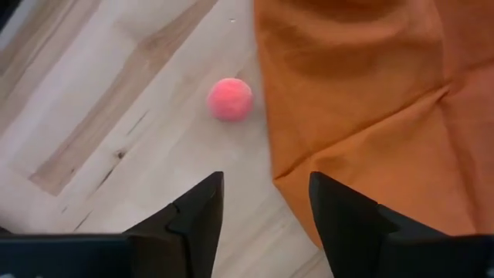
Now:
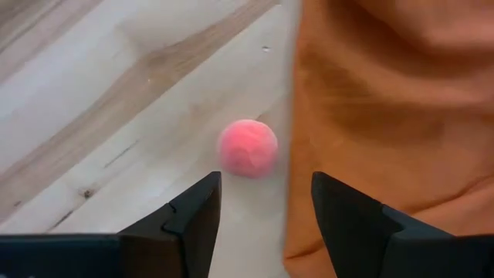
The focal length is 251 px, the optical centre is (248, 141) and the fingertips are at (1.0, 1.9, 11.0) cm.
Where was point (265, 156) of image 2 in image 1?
[243, 102]
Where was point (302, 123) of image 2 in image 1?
[269, 73]
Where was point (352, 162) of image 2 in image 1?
[312, 98]
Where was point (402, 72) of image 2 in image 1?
[337, 21]
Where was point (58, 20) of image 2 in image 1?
[71, 26]
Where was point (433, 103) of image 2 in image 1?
[363, 41]
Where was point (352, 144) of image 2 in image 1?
[309, 84]
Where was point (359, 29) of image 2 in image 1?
out of view
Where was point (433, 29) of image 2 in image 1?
out of view
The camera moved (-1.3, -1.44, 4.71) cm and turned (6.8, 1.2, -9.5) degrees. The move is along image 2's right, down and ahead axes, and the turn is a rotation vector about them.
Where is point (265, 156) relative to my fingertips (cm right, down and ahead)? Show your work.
In image 1: (243, 102)
Lens distortion: small
Corrected for the turn = (243, 102) rotated by (-6.8, -1.2, 9.5) degrees = (242, 131)
Shift in y = 131 - 156 = -25 px
Pixels from centre = 131 - 141 = -10 px
Depth = (focal length · move down - pixels from centre · move ahead) / shift = (251 · (-1.44) - (-10) · 4.71) / (-25) = (-361.44 - (-47.1)) / (-25) = -314.34 / (-25) = 12.6 cm
Right of the camera = (x - centre x) · depth / focal length = (265 - 248) · 12.6 / 251 = 0.9 cm
Down from the camera = (y - centre y) · depth / focal length = (156 - 141) · 12.6 / 251 = 0.8 cm
From the fingertips = (right, down, depth) - fingertips = (0.9, 0.8, 12.6) - (1.0, 1.9, 11.0) = (-0.1, -1.1, 1.6) cm
Would the fingertips close on that exact spot? no
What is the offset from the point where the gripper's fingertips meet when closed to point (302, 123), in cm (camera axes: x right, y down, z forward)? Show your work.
In image 1: (269, 73)
Lens distortion: small
Corrected for the turn = (269, 73) rotated by (-6.8, -1.2, 9.5) degrees = (272, 108)
Shift in x = 272 - 302 = -30 px
Pixels from centre = 272 - 248 = 24 px
Depth = (focal length · move right - pixels from centre · move ahead) / shift = (251 · (-1.3) - 24 · 4.71) / (-30) = (-326.3 - 113.04) / (-30) = -439.34 / (-30) = 14.6 cm
Right of the camera = (x - centre x) · depth / focal length = (302 - 248) · 14.6 / 251 = 3.1 cm
Down from the camera = (y - centre y) · depth / focal length = (123 - 141) · 14.6 / 251 = -1.0 cm
From the fingertips = (right, down, depth) - fingertips = (3.1, -1.0, 14.6) - (1.0, 1.9, 11.0) = (2.1, -2.9, 3.6) cm
Would the fingertips close on that exact spot? no
